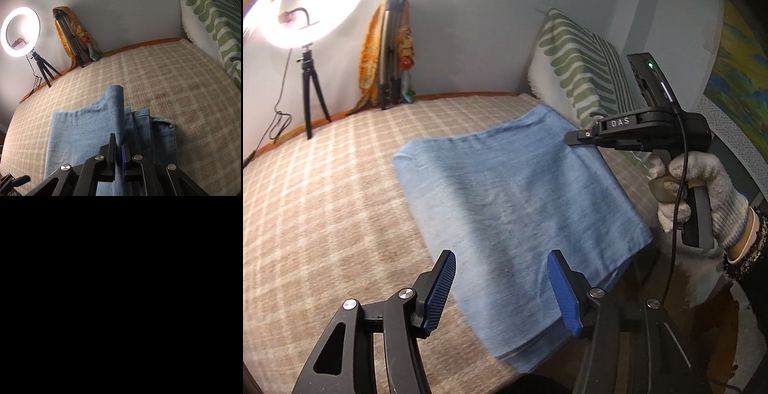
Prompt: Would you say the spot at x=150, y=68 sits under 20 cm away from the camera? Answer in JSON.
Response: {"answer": false}

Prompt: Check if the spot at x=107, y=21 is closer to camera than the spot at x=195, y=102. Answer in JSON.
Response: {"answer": false}

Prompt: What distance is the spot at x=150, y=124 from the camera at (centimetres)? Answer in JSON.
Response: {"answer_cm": 16.1}

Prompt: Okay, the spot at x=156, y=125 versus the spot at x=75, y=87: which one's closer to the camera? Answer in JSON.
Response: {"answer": "spot at x=156, y=125"}

